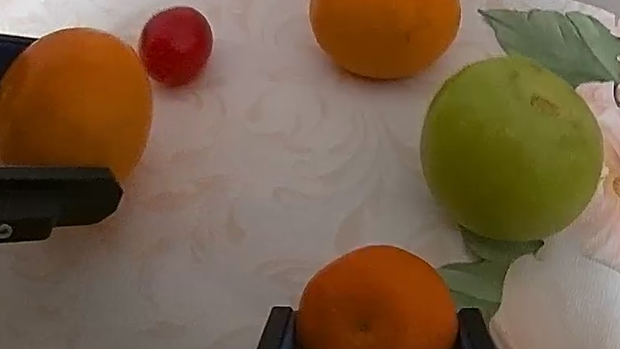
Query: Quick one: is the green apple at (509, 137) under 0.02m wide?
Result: no
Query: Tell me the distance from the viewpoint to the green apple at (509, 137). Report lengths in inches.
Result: 4.8
